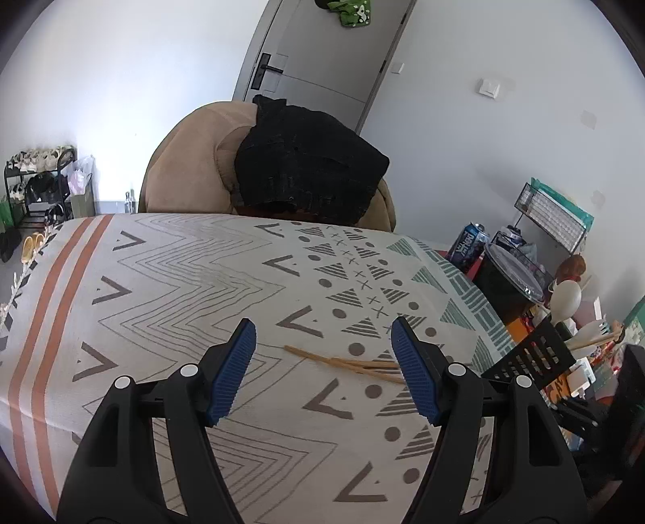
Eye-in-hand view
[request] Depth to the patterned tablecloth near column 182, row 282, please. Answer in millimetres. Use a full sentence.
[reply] Relative to the camera, the patterned tablecloth near column 182, row 282 sits at a depth of 223 mm.
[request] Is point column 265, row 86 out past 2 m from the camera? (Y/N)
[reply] N
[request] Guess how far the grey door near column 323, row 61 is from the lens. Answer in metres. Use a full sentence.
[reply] The distance between the lens and the grey door near column 323, row 61 is 1.150 m.
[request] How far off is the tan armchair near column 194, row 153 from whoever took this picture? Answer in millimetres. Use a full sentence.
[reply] The range from the camera to the tan armchair near column 194, row 153 is 332 mm.
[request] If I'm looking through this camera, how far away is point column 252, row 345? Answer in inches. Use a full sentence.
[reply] In this image, the depth of point column 252, row 345 is roughly 4.2 in.
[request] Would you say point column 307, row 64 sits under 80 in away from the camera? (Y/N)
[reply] Y
